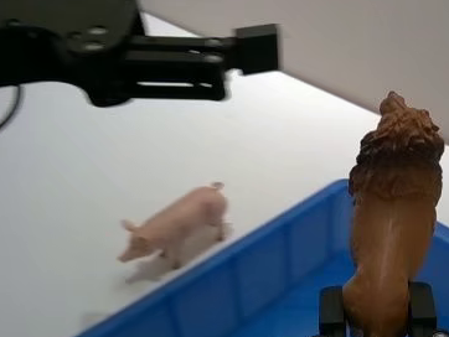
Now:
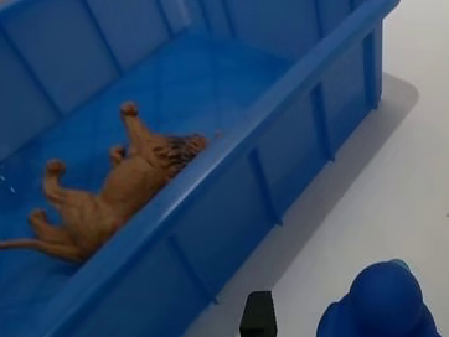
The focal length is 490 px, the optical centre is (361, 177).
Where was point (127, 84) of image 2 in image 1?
[293, 301]
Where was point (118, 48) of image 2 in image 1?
[294, 271]
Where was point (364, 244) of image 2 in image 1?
out of view
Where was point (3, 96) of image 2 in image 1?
[215, 312]
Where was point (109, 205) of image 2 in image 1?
out of view
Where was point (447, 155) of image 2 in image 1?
out of view
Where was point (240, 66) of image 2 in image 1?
hidden
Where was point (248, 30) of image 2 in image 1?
hidden
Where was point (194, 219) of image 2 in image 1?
out of view
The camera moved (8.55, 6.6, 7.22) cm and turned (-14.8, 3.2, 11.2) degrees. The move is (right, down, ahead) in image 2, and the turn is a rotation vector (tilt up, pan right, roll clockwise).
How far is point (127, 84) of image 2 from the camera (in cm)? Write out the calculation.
In image 1: (293, 301)
Lens distortion: small
With the camera's turn undone = (293, 301) rotated by (14.8, -3.2, -11.2) degrees = (280, 186)
Parallax in x = 280 - 127 = 153 px
Pixels from centre = 280 - 361 = -81 px
Depth = (focal length * move right - pixels from centre * move ahead) / parallax = (490 * 8.55 - (-81) * 7.22) / 153 = (4189.5 - (-584.82)) / 153 = 4774.32 / 153 = 31.2 cm
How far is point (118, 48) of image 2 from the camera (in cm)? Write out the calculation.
In image 1: (294, 271)
Lens distortion: small
With the camera's turn undone = (294, 271) rotated by (14.8, -3.2, -11.2) degrees = (275, 158)
Parallax in x = 275 - 118 = 157 px
Pixels from centre = 275 - 361 = -86 px
Depth = (focal length * move right - pixels from centre * move ahead) / parallax = (490 * 8.55 - (-86) * 7.22) / 157 = (4189.5 - (-620.92)) / 157 = 4810.42 / 157 = 30.6 cm
